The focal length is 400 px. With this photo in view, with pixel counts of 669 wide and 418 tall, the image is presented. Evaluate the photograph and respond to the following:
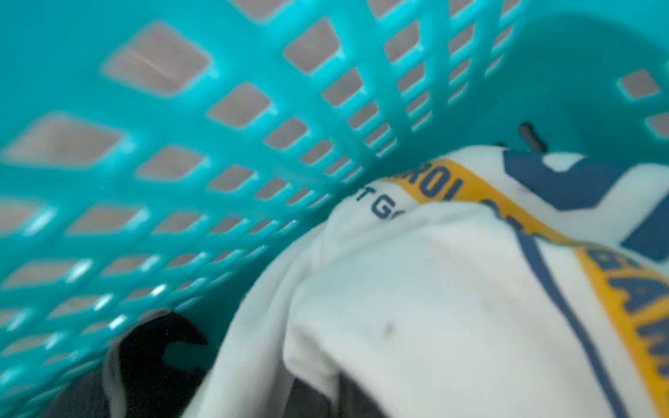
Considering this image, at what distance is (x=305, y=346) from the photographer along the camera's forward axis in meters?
0.089

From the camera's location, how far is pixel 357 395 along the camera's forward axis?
7.9 cm

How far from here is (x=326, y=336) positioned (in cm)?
8.2

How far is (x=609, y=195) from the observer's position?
9.3 centimetres

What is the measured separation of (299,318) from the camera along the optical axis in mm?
87

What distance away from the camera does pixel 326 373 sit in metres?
0.085

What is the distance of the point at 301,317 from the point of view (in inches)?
3.40
